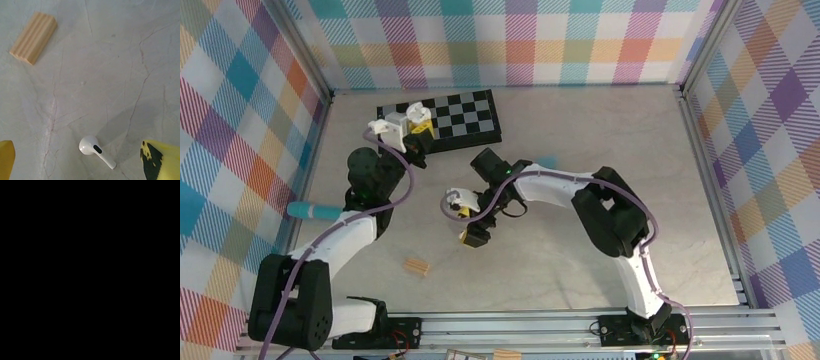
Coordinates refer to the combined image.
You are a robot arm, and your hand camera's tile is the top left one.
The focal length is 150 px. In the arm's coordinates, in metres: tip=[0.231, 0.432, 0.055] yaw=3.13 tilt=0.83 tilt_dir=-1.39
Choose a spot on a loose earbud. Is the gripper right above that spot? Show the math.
Loose earbud: pixel (92, 146)
Going straight down, the gripper lands at: (85, 147)
Error right in the picture ≈ 0.006 m
Error up in the picture ≈ 0.001 m
Picture right, in the arm's axes = (cos(yaw), sin(yaw)) = (cos(3.13), sin(3.13)) = (-1.000, 0.012)
Picture up, in the arm's axes = (-sin(yaw), cos(yaw)) = (-0.012, -1.000)
Move = error right × picture right + error up × picture up = 0.006 × (-1.000, 0.012) + 0.001 × (-0.012, -1.000) = (-0.006, -0.001) m
Target = tip + move = (0.231, 0.432) + (-0.006, -0.001) = (0.225, 0.431) m
Length of the move = √((-0.006)² + (-0.001)²) = 0.006 m
Lined up (within 0.02 m)? 0.006 < 0.02, so yes
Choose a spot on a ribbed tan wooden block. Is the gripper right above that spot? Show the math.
Ribbed tan wooden block: pixel (34, 37)
Going straight down, the gripper lands at: (85, 147)
Error right in the picture ≈ -0.055 m
Error up in the picture ≈ 0.118 m
Picture right, in the arm's axes = (cos(yaw), sin(yaw)) = (cos(3.13), sin(3.13)) = (-1.000, 0.012)
Picture up, in the arm's axes = (-sin(yaw), cos(yaw)) = (-0.012, -1.000)
Move = error right × picture right + error up × picture up = -0.055 × (-1.000, 0.012) + 0.118 × (-0.012, -1.000) = (0.054, -0.119) m
Target = tip + move = (0.231, 0.432) + (0.054, -0.119) = (0.285, 0.313) m
Length of the move = √(0.054² + (-0.119)²) = 0.131 m
Lined up (within 0.02 m)? 0.131 ≥ 0.02, so no
